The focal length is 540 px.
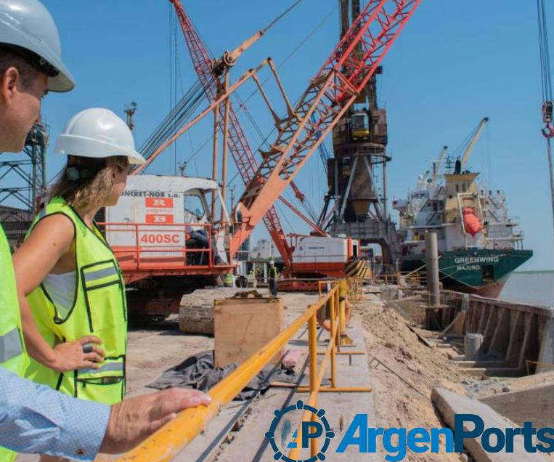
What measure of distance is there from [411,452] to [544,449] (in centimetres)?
264

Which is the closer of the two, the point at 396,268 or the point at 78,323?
the point at 78,323

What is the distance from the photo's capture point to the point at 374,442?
395 centimetres

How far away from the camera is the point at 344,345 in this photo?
8009mm

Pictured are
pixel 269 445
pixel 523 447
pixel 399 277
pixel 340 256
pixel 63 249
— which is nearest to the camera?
pixel 63 249

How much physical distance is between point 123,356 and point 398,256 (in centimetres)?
4015

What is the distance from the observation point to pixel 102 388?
2128 mm

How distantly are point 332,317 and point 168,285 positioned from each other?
7404 mm

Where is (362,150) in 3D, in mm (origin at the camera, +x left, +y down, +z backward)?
(-6796, -6375, -43213)

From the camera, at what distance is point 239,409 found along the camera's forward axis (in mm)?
4845

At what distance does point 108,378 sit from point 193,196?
1133cm

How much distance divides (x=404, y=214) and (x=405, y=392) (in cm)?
3950

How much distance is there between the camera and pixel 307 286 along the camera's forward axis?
22.7m

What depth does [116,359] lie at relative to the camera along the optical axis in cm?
217

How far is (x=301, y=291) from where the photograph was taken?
22621 mm

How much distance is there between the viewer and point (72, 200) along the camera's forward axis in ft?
7.28

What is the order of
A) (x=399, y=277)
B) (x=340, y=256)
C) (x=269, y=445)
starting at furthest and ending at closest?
(x=399, y=277)
(x=340, y=256)
(x=269, y=445)

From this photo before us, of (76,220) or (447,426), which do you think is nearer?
(76,220)

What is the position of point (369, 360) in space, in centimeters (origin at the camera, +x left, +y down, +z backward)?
(-131, 183, -770)

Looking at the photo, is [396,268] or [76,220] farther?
[396,268]

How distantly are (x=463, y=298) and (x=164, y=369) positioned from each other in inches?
704

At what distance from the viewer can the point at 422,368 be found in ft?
33.4

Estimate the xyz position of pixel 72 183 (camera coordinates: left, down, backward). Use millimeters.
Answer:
(886, -206, -2314)
